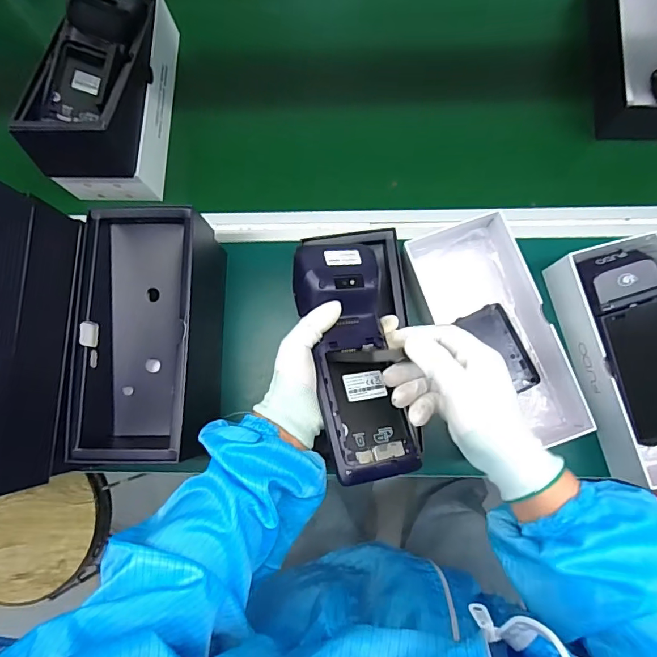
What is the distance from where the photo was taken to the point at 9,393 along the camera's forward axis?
36.8 centimetres

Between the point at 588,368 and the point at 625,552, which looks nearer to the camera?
the point at 625,552

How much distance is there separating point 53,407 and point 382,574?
0.356 metres

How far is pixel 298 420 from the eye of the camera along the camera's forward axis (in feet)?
1.330

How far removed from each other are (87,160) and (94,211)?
10.2 cm

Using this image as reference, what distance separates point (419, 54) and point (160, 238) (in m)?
0.605

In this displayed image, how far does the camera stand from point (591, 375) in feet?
1.704

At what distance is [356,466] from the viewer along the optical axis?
15.16 inches

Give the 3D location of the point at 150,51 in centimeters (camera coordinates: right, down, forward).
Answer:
(-22.2, -34.6, 56.8)

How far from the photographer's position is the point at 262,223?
0.615 meters

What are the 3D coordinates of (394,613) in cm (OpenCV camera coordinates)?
(5.7, 24.5, 38.9)

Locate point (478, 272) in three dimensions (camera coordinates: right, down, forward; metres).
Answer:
(0.189, -0.071, 0.573)

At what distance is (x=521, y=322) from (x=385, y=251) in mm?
188

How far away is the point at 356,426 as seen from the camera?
1.329ft

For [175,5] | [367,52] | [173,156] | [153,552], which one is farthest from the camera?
[367,52]

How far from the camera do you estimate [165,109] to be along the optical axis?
24.09 inches

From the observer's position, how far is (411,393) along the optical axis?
1.229 feet

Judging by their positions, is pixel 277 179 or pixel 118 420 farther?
pixel 277 179

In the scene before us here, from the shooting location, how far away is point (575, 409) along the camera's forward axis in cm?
50.6

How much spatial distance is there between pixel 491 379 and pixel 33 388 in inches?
15.12

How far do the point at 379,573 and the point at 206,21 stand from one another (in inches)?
29.77

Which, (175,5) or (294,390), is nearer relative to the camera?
(294,390)

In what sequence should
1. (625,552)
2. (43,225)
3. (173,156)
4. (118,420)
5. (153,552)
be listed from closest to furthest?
(625,552) → (153,552) → (43,225) → (118,420) → (173,156)
